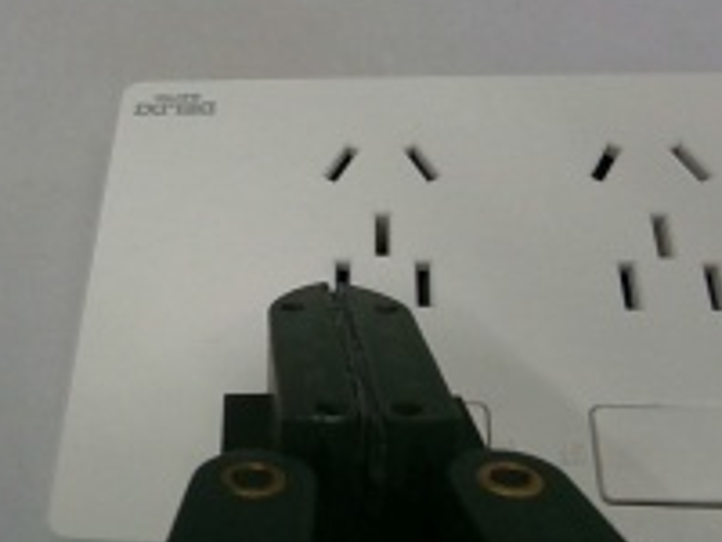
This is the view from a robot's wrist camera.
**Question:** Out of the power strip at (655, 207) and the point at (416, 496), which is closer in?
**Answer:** The point at (416, 496).

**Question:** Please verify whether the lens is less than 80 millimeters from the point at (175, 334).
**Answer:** No.

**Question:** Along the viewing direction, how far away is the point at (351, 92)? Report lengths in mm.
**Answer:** Around 144 millimeters.

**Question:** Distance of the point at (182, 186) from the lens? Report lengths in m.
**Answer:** Around 0.134 meters.

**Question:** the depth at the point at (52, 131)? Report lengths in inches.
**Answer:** Around 6.7 inches.

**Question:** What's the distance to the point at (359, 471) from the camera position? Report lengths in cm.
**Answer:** Around 7.8 centimeters.

